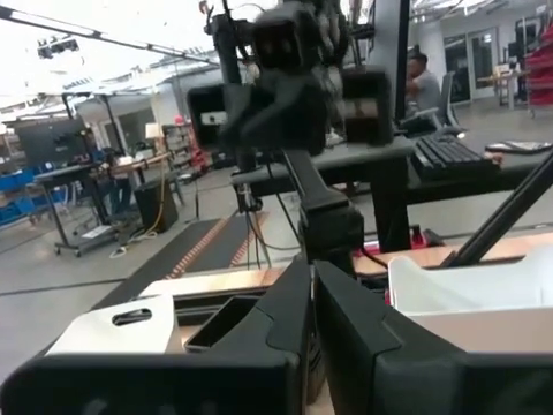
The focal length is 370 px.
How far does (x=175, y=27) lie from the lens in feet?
15.187

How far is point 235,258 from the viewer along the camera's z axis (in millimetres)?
3006

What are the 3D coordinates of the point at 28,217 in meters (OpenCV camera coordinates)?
(-3.304, 0.130, 4.934)

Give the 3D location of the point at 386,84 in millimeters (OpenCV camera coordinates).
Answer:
(82, -91, 277)

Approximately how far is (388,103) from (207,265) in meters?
2.840

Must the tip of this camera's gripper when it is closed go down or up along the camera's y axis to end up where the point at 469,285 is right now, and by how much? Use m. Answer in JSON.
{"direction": "down", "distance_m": 0.076}

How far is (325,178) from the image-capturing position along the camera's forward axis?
0.910 meters

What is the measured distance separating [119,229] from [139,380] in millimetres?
4528

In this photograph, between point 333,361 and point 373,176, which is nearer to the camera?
point 333,361

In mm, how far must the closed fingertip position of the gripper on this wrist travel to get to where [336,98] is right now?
212

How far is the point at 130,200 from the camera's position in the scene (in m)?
4.436

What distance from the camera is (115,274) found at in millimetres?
3273

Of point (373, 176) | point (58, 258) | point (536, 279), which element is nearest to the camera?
point (536, 279)

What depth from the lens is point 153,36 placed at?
4623mm

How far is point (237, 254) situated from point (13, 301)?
1999mm

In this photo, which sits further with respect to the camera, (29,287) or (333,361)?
(29,287)

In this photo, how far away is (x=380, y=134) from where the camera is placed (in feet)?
0.930

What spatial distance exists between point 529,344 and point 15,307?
369.7 cm

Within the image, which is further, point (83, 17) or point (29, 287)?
point (83, 17)

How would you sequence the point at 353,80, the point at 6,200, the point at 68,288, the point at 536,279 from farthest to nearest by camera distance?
the point at 6,200 > the point at 68,288 > the point at 536,279 > the point at 353,80

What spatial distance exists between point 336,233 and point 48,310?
3113mm

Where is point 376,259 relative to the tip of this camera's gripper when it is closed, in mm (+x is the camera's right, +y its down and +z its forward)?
(138, 58, 445)

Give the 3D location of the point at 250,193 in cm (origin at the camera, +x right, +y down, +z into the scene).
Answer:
(-6.9, -3.8, 99.7)

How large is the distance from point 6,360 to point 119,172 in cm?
231.0

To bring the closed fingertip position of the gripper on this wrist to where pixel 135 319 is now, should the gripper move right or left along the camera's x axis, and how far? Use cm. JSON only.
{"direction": "left", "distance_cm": 20.8}

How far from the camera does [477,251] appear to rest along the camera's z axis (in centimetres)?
46.0

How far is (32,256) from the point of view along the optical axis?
4.360 metres
